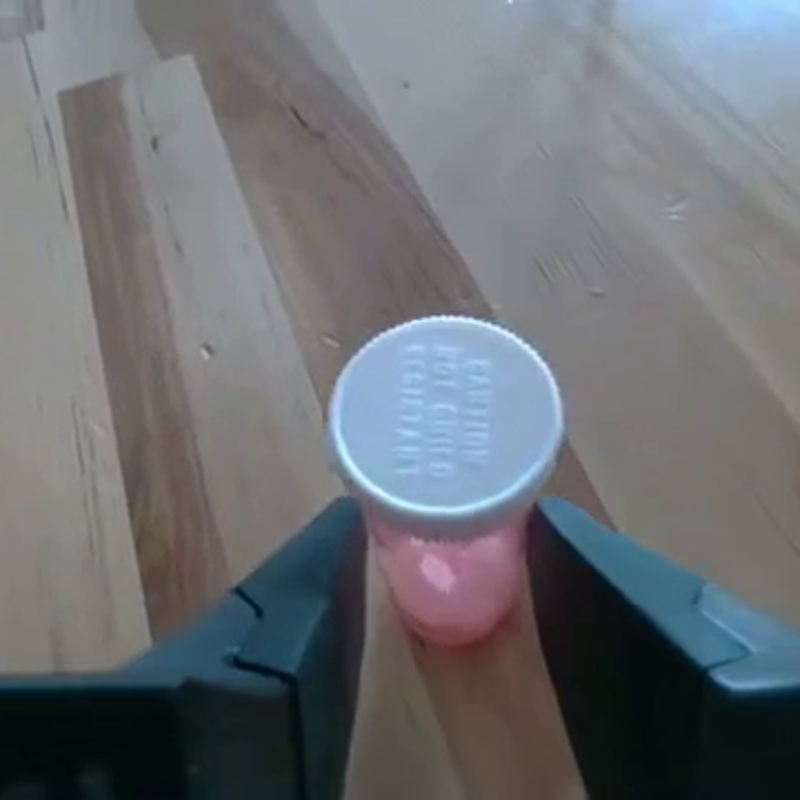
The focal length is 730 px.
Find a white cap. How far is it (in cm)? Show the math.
Pixel: (447, 403)
Edges: (334, 389), (551, 462)
Size in pixels = √((551 - 334)² + (462 - 389)²) = 229 px
Real size ≈ 2.7 cm
Distance = focal length · real size / size in pixels = 730 · 2.7 / 229 = 8.6 cm
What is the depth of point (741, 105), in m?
0.195
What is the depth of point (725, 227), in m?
0.172
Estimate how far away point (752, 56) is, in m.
0.206
